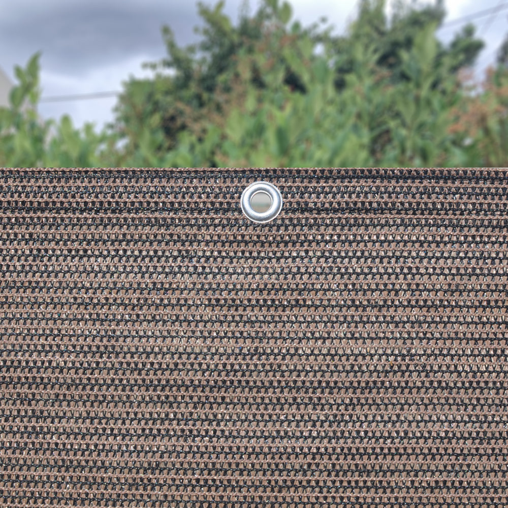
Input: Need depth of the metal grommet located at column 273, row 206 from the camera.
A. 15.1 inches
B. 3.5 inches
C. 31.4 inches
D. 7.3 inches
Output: A
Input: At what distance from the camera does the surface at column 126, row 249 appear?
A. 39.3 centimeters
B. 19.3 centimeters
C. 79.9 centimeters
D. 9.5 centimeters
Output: A
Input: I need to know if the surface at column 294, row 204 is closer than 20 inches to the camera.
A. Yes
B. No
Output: A
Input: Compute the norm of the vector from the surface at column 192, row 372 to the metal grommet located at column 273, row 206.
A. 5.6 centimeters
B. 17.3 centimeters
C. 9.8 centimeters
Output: C
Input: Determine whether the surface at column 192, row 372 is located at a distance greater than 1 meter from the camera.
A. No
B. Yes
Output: A
